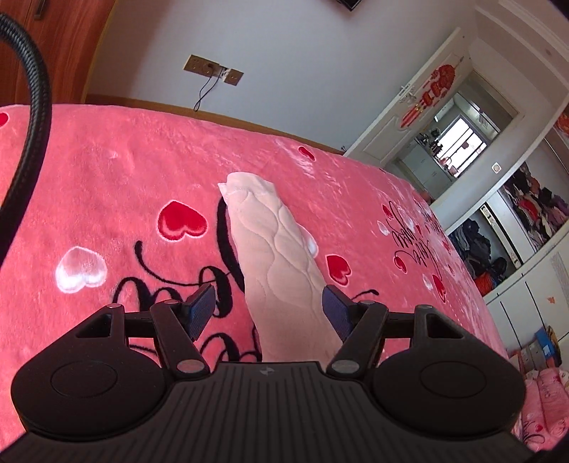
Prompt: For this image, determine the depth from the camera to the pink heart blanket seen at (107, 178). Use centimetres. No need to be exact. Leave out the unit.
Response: 22

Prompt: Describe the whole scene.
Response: A black gripper reaches over a bed covered with bright pink fabric patterned with hearts and dark swirls, where a pale cloth lies stretched out between its fingers. Behind the bed are a light-colored wall with an outlet and a cord, a white door with red decorations, and a bright window further back. The view is tilted.

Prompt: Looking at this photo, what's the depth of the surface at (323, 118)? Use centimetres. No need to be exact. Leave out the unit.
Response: 178

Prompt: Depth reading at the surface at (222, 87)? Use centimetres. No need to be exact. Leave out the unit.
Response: 121

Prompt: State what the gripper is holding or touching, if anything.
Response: A pale, crumpled cloth

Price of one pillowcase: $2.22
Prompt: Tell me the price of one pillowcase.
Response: $2.22

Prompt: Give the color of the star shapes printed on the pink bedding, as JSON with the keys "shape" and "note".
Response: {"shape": "heart", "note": "The large shapes printed on the pink bedding are hearts, not stars; they are red and white or pale pink."}

